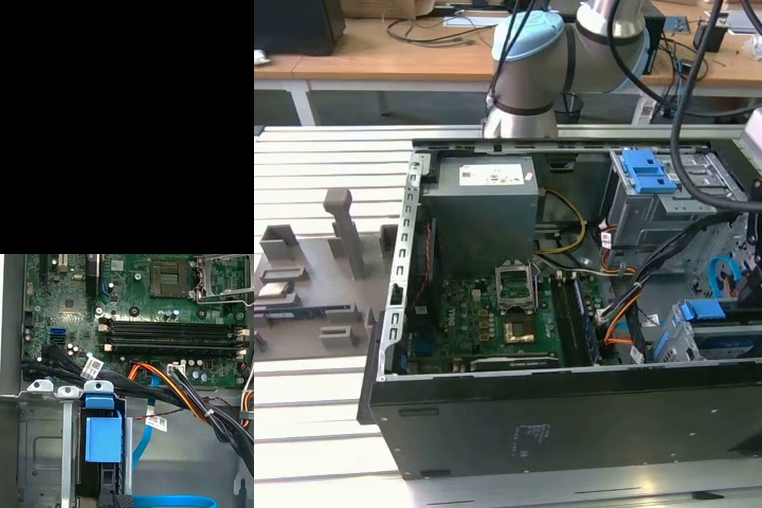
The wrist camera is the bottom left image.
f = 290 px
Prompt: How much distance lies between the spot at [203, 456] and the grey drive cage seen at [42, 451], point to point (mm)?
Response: Around 183 millimeters, point to point.

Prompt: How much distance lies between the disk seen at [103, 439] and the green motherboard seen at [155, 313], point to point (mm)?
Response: Around 198 millimeters, point to point.

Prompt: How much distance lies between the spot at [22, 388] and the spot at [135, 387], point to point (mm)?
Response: Around 125 millimeters, point to point.

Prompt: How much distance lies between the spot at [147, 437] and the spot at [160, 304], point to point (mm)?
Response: Around 151 millimeters, point to point.

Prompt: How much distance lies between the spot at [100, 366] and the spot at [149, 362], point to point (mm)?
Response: Around 86 millimeters, point to point.

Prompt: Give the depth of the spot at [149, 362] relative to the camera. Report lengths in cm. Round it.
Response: I'd say 31 centimeters.

